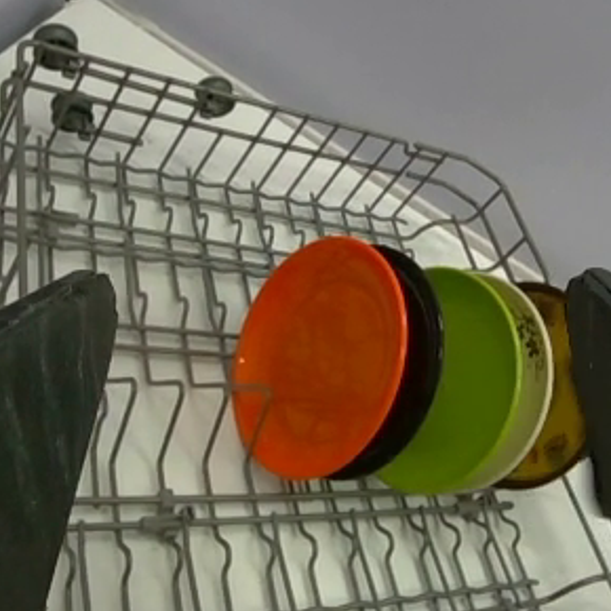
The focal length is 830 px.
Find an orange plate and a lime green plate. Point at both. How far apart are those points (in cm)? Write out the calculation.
Orange plate: at (321, 338), depth ≈ 51.0 cm
Lime green plate: at (466, 422), depth ≈ 51.3 cm
Difference across the image ≈ 10.5 cm
Depth difference = 51.3 - 51.0 = 0.3 cm
Distance = √(difference across the image² + depth difference²) = √(10.5² + 0.3²) = 10.5 cm
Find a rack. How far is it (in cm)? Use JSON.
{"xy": [209, 574], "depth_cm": 45.0}
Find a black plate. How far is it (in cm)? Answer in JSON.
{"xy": [420, 380], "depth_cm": 46.5}
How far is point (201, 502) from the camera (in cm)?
47.3
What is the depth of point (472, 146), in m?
0.804
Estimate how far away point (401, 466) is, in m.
0.535
